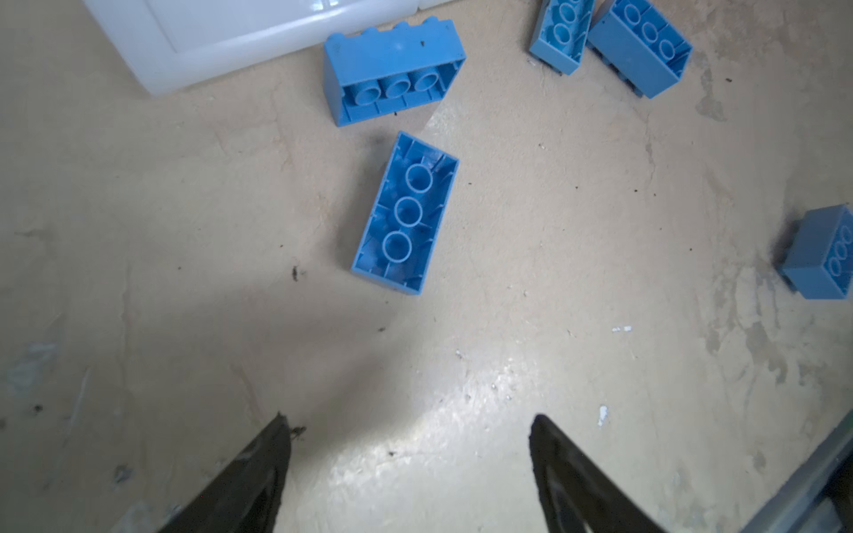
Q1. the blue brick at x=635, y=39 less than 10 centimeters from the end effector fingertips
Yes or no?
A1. no

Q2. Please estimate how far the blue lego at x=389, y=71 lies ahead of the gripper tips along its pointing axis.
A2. 8.9 centimeters

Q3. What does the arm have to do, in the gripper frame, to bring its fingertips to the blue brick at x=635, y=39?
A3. 14.4 centimeters right; 11.8 centimeters up; 16.0 centimeters forward

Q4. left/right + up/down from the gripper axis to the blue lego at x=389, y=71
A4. 0.7 centimeters left; 9.7 centimeters up

